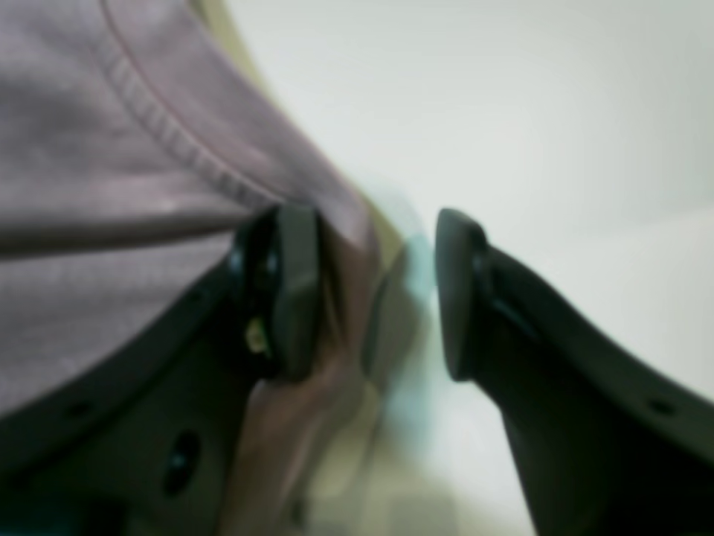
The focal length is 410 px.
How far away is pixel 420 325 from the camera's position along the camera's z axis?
0.114m

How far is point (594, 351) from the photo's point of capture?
6.3 cm

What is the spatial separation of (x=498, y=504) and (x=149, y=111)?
0.148 metres

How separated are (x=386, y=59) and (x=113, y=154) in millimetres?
83

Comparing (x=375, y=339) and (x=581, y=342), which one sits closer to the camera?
(x=581, y=342)

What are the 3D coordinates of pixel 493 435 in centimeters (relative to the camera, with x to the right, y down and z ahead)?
(3.9, 4.8, 11.4)

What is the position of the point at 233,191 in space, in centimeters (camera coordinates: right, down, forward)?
(-3.4, -2.2, 11.7)

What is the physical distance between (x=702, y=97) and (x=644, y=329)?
8.1cm

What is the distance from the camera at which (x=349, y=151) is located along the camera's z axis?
0.388 ft

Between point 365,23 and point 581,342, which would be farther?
point 365,23

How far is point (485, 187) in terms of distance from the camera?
120mm

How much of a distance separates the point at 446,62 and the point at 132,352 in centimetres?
11.4

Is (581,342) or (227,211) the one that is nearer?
(581,342)

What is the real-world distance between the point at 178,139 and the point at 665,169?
0.489 ft

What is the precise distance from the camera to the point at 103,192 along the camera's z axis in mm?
117

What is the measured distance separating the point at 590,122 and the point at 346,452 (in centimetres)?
12.4

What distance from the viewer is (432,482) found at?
11.2 centimetres

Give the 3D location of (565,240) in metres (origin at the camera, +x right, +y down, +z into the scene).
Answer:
(0.063, -0.008, 0.121)

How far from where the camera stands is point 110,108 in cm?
11.8

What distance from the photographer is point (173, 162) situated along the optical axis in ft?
0.389

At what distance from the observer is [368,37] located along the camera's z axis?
0.400 ft
